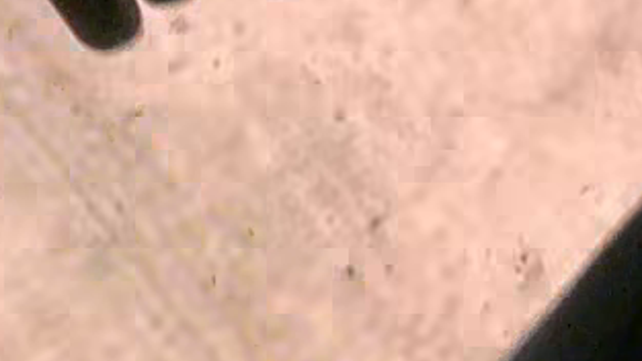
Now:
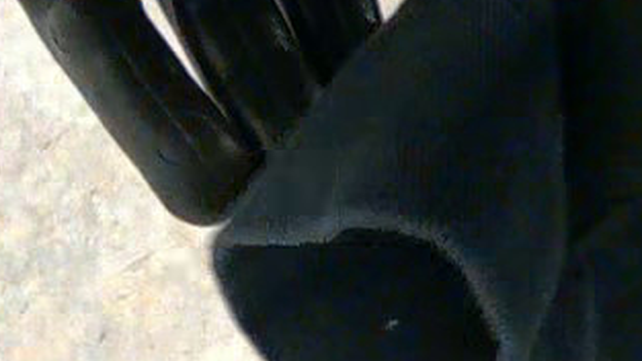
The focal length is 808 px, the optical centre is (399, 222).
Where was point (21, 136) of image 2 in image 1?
out of view
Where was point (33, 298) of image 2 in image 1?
out of view
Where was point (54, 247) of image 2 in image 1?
out of view
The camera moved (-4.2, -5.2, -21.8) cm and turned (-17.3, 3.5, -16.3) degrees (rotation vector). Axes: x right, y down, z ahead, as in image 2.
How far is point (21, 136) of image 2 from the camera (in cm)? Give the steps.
Match in image 1: out of view, so can't triangulate
Depth by eye ≈ 62.0 cm
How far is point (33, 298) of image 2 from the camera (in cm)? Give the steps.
Match in image 1: out of view, so can't triangulate
Depth by eye ≈ 64.7 cm
